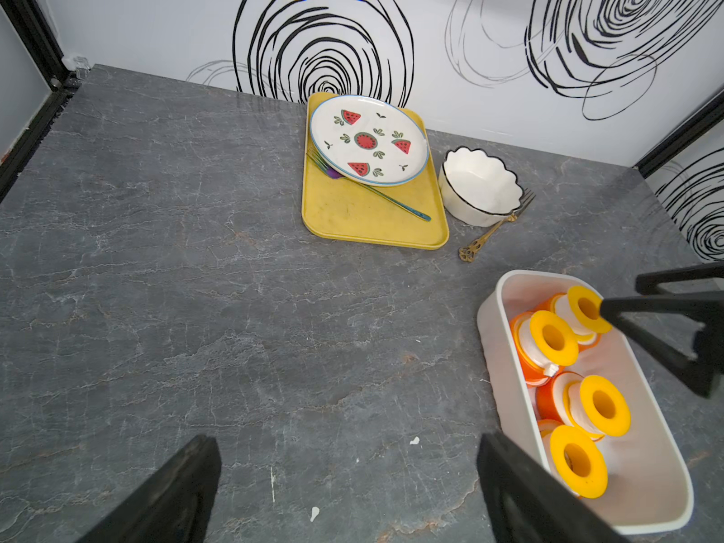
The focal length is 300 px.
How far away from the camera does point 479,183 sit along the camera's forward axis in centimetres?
54.1

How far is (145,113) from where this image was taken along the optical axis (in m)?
0.45

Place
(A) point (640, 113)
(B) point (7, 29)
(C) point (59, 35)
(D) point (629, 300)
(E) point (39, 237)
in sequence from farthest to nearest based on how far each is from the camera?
(A) point (640, 113) → (C) point (59, 35) → (B) point (7, 29) → (E) point (39, 237) → (D) point (629, 300)

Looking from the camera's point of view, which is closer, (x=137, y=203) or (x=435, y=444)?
(x=435, y=444)

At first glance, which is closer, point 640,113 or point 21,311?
point 21,311

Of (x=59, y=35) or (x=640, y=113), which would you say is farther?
(x=640, y=113)

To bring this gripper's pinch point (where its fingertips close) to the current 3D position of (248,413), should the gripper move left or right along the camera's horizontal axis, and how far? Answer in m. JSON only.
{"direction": "left", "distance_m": 0.108}

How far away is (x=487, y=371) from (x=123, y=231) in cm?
46.9

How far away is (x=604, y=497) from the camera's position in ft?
1.11

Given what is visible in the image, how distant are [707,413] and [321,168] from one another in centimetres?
63.3

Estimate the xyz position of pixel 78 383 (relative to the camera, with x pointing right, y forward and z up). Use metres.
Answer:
(-0.263, 0.267, -0.097)

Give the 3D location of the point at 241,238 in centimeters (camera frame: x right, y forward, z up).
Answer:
(-15.6, 38.3, 3.9)

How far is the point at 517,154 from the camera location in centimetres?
64.3

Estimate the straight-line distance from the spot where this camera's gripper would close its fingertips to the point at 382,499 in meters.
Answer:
0.25

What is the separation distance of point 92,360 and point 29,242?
0.512 feet

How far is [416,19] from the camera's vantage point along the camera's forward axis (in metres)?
0.49

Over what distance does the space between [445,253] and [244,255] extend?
0.28 m

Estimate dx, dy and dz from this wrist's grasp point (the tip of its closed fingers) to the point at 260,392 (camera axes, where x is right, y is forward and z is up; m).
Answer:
(-0.099, 0.209, -0.065)

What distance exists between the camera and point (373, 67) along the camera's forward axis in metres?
0.54

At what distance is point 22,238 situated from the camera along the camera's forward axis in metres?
0.31

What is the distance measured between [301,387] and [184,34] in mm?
536

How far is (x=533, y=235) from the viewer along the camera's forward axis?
53.2 cm

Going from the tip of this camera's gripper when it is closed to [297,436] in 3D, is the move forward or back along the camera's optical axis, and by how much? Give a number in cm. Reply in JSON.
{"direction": "forward", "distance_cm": 19.9}

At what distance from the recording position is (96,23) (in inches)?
17.52

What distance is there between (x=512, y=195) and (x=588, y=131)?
1.096 feet

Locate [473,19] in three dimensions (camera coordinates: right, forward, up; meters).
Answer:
(0.178, 0.502, 0.380)

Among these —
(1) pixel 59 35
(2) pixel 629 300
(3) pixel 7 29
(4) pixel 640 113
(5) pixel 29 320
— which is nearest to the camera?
(2) pixel 629 300
